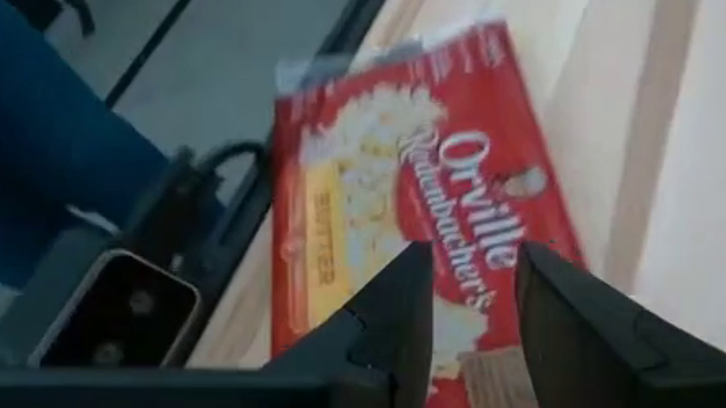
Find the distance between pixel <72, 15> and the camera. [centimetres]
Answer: 190.1
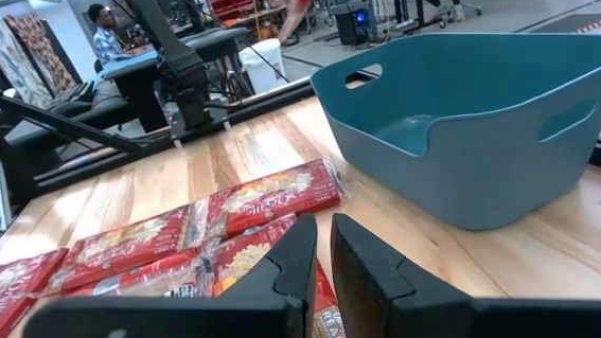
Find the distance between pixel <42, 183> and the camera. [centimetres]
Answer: 66.5
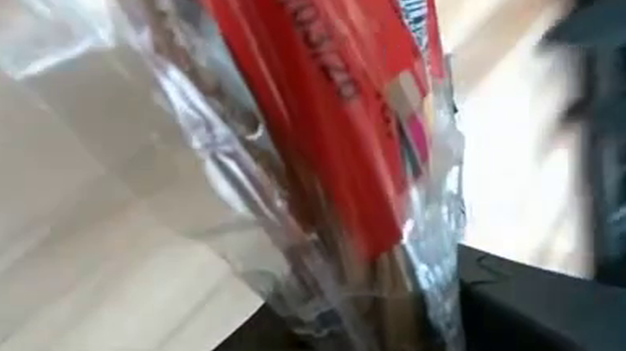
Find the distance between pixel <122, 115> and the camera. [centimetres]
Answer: 13.8
